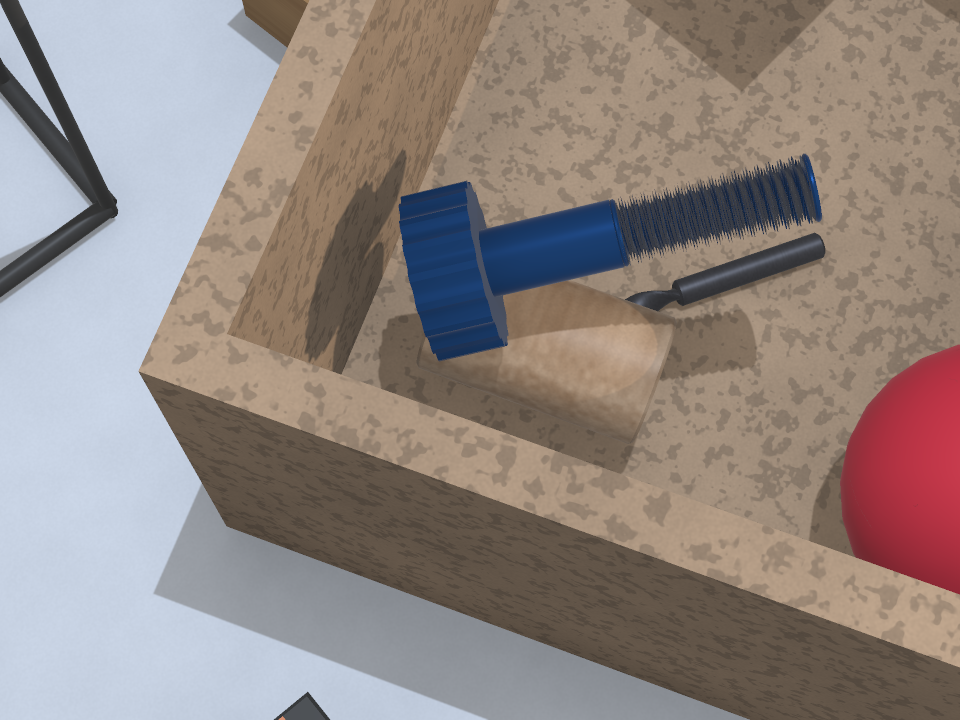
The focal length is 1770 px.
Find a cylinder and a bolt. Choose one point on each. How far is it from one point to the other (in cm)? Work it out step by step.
Cylinder: at (571, 358), depth ≈ 41.7 cm
Bolt: at (568, 244), depth ≈ 38.8 cm
Difference in the image plane ≈ 2.5 cm
Depth difference = 41.7 - 38.8 = 2.9 cm
Distance = √(difference in the image plane² + depth difference²) = √(2.5² + 2.9²) = 3.8 cm
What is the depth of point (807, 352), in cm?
45.6
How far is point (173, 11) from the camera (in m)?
0.493
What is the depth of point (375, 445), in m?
0.326
